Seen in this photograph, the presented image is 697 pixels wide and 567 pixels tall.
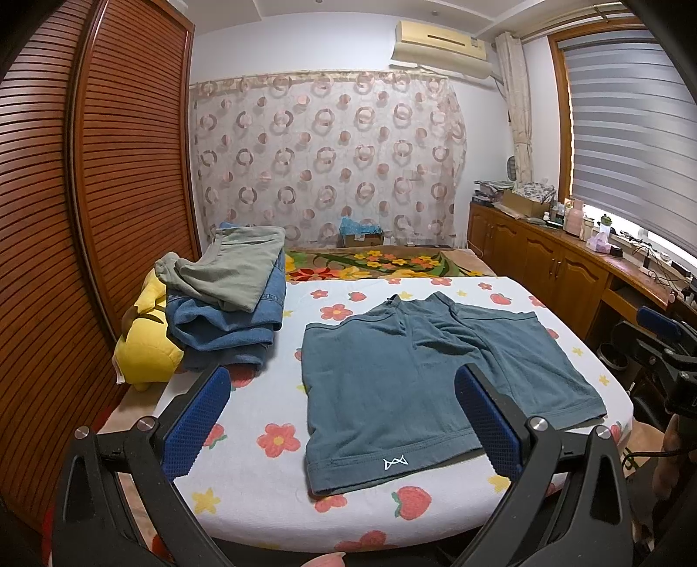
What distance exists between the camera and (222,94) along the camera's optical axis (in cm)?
156.9

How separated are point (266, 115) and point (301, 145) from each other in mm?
388

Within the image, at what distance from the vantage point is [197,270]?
0.311m

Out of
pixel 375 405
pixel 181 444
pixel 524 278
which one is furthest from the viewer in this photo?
pixel 524 278

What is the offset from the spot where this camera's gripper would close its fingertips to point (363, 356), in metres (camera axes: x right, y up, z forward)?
(0.029, -0.044, 0.206)

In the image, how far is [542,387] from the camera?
261mm

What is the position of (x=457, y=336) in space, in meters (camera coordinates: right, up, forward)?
(0.172, -0.062, 0.370)

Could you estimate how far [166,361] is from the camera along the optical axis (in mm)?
488

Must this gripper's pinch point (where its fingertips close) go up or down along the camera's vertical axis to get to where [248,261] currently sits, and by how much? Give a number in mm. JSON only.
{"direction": "up", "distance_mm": 81}

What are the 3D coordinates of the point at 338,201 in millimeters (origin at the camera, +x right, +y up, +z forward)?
(-20, 734, 2047)

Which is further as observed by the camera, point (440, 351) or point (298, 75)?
point (298, 75)

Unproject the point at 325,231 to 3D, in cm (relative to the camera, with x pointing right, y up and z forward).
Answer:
(-13.0, 50.9, 214.5)

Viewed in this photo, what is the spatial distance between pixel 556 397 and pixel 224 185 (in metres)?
2.306

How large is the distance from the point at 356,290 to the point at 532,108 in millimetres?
2290

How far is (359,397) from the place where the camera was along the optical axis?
28.1cm

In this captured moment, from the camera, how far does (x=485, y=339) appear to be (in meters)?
0.346

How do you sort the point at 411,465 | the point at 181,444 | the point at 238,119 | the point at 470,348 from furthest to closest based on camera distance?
the point at 238,119 → the point at 470,348 → the point at 411,465 → the point at 181,444

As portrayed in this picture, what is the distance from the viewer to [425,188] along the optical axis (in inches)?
79.06

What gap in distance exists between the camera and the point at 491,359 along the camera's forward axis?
1.033ft

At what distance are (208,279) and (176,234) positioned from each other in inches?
35.85

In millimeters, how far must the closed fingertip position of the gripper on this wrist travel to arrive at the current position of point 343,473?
139

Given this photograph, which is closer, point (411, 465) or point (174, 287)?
point (411, 465)

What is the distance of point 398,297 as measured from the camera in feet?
1.503

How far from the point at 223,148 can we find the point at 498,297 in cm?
215.2

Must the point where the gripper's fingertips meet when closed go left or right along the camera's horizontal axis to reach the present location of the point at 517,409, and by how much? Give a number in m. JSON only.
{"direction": "right", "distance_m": 0.058}

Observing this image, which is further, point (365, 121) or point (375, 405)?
point (365, 121)

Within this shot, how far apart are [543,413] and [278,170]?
6.994 ft
